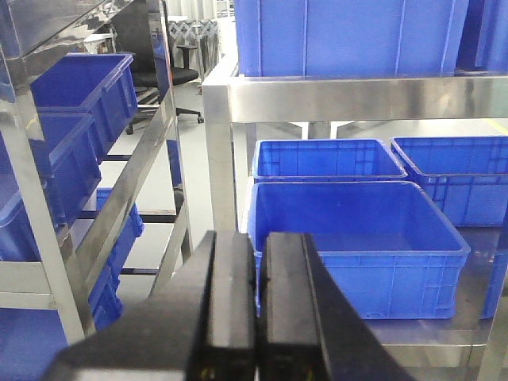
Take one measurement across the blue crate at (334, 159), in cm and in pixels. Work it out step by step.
Real size: about 41.3 cm
Endpoints: (252, 161), (396, 159)
Apparent size = sqrt((396 - 252)^2 + (161 - 159)^2) = 144 px
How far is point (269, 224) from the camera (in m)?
1.058
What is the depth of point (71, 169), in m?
0.799
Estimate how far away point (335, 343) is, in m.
0.067
